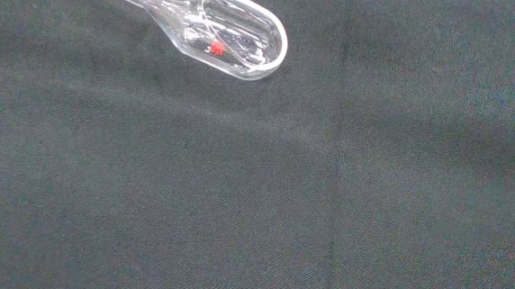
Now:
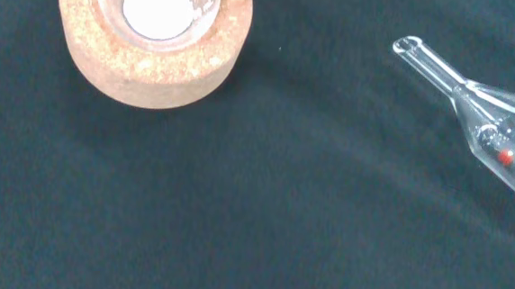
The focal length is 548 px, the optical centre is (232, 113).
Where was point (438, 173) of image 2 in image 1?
[154, 79]
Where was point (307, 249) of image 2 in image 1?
[23, 182]
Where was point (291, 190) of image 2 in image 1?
[0, 133]
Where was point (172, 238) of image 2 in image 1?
out of view
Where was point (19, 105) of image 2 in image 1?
out of view
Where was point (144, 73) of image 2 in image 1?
out of view
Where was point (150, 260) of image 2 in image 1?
out of view
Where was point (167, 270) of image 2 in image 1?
out of view
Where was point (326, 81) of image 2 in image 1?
[27, 27]
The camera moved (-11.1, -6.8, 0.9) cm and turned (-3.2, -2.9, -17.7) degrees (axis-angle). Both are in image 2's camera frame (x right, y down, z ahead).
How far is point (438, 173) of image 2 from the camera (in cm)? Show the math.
Match in image 1: (154, 79)
Lens distortion: small
Without the rotation = (154, 79) rotated by (3.2, 2.9, 17.7) degrees = (200, 31)
Shift in x = 200 - 438 = -238 px
Pixels from centre = 200 - 232 = -32 px
Depth = (focal length * move right - pixels from centre * move ahead) / shift = (548 * (-11.1) - (-32) * 0.9) / (-238) = (-6082.8 - (-28.8)) / (-238) = -6054 / (-238) = 25.4 cm
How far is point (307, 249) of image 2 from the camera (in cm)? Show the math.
Match in image 1: (23, 182)
Lens distortion: small
Without the rotation = (23, 182) rotated by (3.2, 2.9, 17.7) degrees = (48, 89)
Shift in x = 48 - 307 = -259 px
Pixels from centre = 48 - 232 = -184 px
Depth = (focal length * move right - pixels from centre * move ahead) / shift = (548 * (-11.1) - (-184) * 0.9) / (-259) = (-6082.8 - (-165.6)) / (-259) = -5917.2 / (-259) = 22.8 cm
